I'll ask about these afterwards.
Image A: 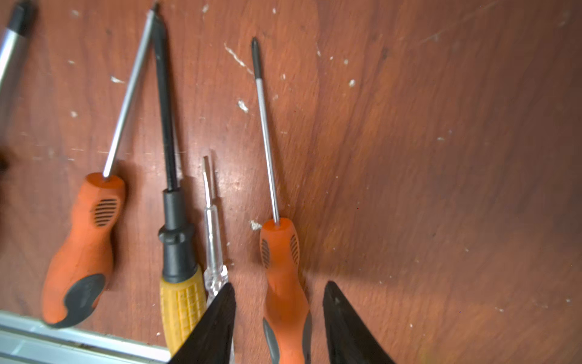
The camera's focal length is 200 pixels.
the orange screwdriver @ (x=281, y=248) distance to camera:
10 centimeters
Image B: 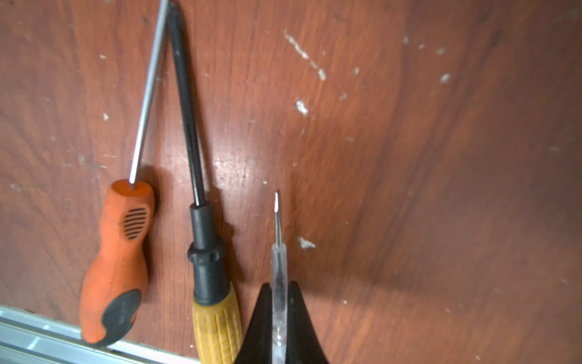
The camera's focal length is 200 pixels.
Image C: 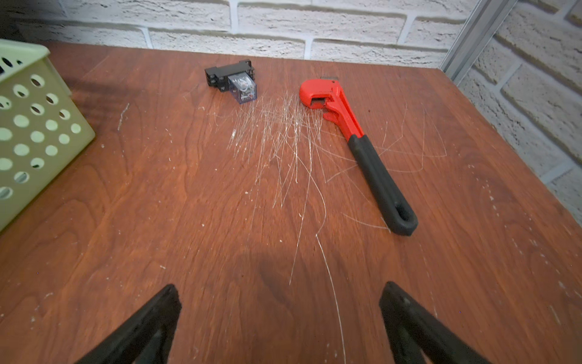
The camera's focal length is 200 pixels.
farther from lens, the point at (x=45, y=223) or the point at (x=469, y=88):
the point at (x=469, y=88)
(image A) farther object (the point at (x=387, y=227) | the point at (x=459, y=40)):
the point at (x=387, y=227)
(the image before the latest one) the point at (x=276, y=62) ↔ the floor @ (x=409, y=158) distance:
6 centimeters
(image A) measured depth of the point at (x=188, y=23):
8 centimeters
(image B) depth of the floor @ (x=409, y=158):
8 centimeters
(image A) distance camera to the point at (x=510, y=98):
8 centimeters
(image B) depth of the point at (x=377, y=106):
7 centimeters
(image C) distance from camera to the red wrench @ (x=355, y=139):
23 centimeters
